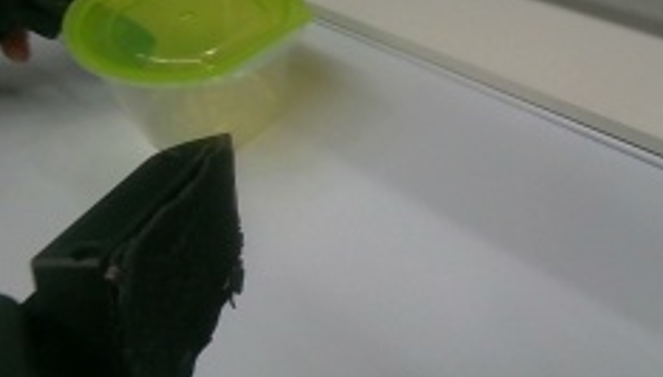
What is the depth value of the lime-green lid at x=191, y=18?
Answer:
I'd say 0.327 meters.
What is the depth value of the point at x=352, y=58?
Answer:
I'd say 0.358 meters.
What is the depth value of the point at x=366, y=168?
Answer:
I'd say 0.290 meters.
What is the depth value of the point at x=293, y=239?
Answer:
I'd say 0.266 meters.
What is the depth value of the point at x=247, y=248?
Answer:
I'd say 0.267 meters.
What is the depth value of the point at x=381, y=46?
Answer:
I'd say 0.357 meters.
